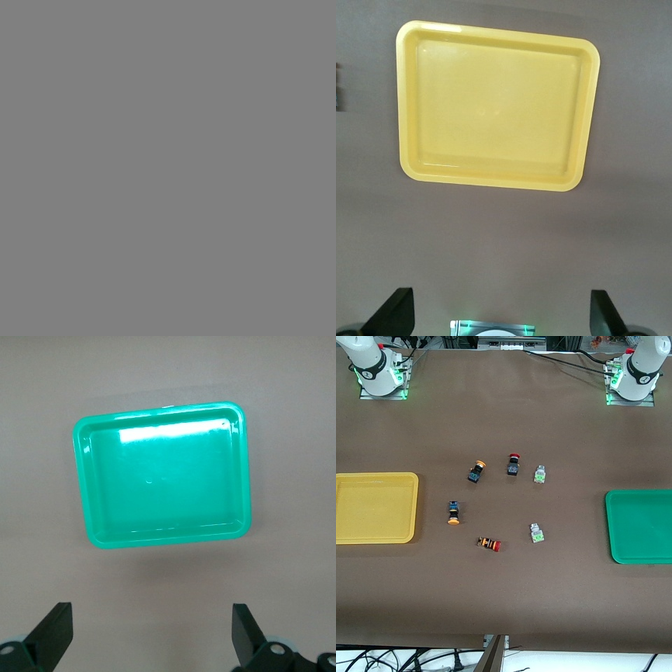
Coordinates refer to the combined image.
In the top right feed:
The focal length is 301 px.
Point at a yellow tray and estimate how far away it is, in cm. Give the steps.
Pixel: (497, 105)
Edges: (397, 98), (591, 116)
Size in the image = √((591 - 397)² + (116 - 98)²) = 195 px
Physical size ≈ 33.4 cm
Distance = focal length × physical size / size in the image = 301 × 33.4 / 195 = 51.6 cm
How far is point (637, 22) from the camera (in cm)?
50.6
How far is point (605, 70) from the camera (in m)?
0.53
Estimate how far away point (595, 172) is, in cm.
58.8
